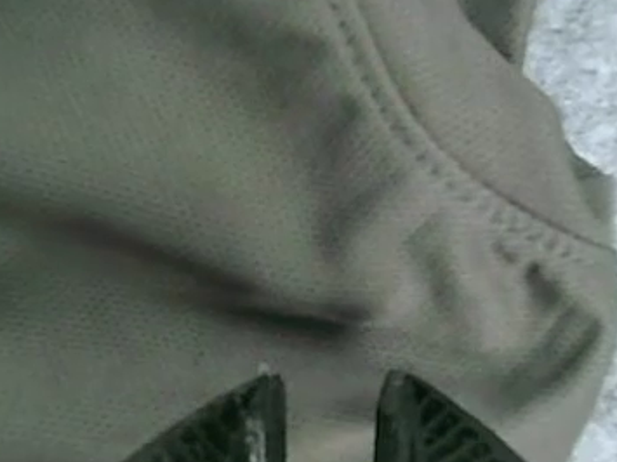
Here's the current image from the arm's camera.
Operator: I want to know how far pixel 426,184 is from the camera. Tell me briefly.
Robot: Estimated at 120 mm.
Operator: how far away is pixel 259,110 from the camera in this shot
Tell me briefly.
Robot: About 123 mm.
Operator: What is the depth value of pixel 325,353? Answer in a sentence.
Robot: Pixel 325,353 sits about 126 mm away.
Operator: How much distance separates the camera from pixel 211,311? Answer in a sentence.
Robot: It's 126 mm away.
